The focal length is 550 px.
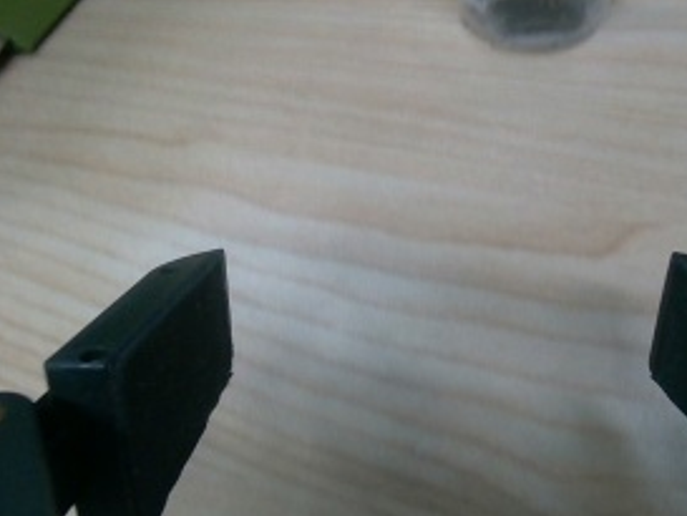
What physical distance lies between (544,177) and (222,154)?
0.312ft

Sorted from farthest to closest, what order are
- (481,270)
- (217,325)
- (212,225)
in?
(212,225) → (481,270) → (217,325)

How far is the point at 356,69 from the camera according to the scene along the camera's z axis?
182mm

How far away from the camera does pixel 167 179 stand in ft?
0.550

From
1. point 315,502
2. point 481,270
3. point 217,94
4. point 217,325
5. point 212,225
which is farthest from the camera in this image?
point 217,94

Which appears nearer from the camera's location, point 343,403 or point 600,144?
point 343,403

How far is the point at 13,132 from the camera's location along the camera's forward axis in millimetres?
192

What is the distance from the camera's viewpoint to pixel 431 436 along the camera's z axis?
0.374 ft

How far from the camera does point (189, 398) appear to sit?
0.269ft

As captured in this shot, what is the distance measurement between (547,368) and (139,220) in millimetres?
117

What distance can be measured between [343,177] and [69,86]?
0.113 metres

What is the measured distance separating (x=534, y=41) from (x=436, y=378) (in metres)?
0.115

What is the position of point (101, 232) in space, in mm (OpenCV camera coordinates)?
(-68, -7, 160)

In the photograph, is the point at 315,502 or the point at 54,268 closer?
the point at 315,502

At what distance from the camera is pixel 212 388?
3.54 inches

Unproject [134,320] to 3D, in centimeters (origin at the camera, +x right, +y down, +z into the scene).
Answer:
(-2.7, 0.8, 7.3)

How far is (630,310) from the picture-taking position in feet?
0.397

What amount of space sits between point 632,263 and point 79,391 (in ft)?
0.390

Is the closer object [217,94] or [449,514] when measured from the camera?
[449,514]

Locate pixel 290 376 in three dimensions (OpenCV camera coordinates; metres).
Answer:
(-0.012, 0.027, 0.127)

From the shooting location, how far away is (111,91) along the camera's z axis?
0.642 ft

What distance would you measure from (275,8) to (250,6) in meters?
0.011

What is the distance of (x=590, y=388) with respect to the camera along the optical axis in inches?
4.46
